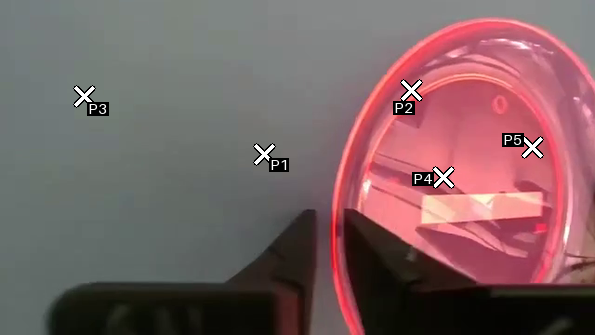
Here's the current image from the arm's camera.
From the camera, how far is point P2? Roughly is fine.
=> 11 centimeters
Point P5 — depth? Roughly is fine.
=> 14 centimeters
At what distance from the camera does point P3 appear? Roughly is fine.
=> 8 centimeters
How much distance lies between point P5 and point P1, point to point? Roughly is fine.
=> 13 centimeters
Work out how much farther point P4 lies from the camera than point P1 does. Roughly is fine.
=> 3 centimeters
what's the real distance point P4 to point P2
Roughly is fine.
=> 4 centimeters
